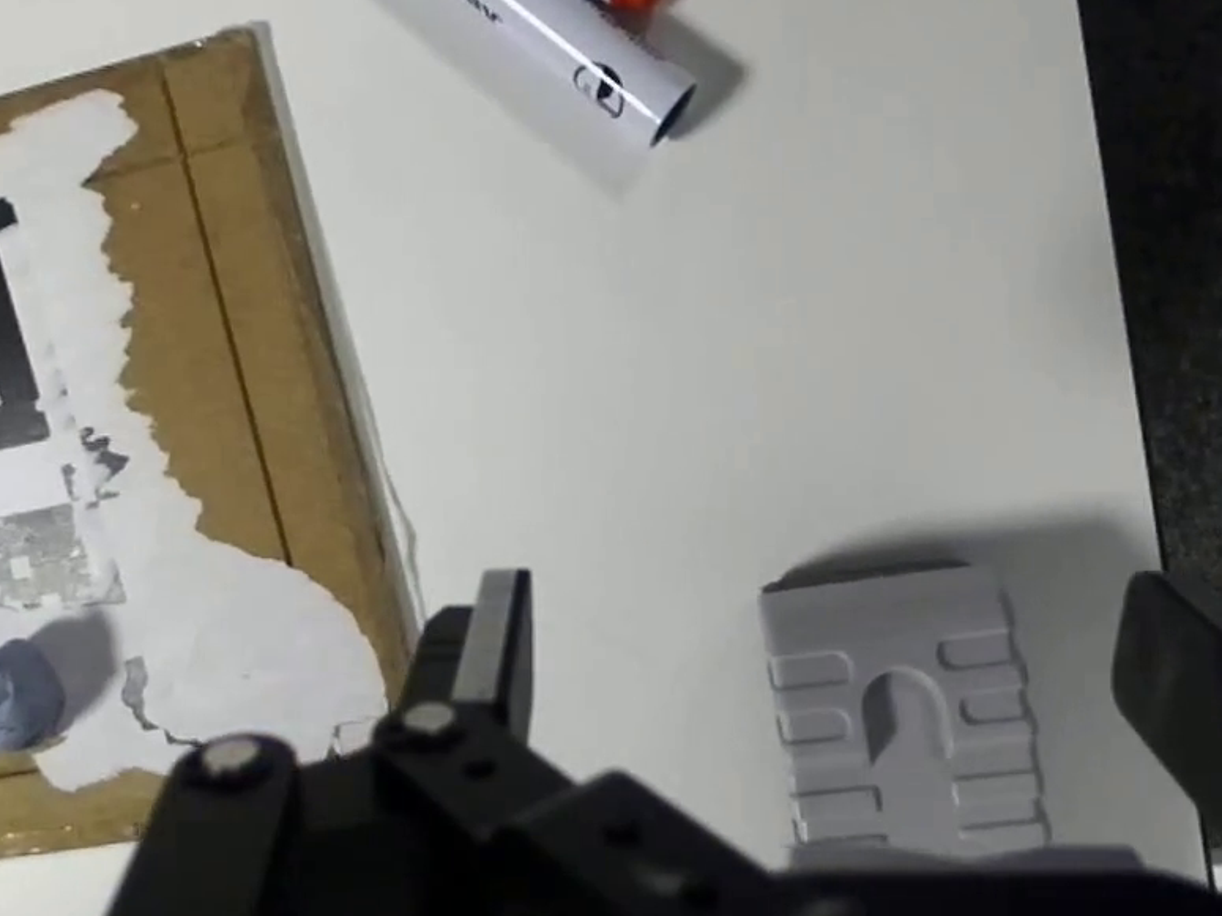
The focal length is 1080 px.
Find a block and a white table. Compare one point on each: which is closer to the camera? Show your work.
Block: at (907, 737), depth ~ 23.1 cm
White table: at (804, 311), depth ~ 26.6 cm
Comparison: 23.1 < 26.6
Answer: block
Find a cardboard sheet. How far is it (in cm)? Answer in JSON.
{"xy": [229, 341], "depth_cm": 28.6}
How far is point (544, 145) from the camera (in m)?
0.268
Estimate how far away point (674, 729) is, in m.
0.291
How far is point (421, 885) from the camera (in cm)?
11.1
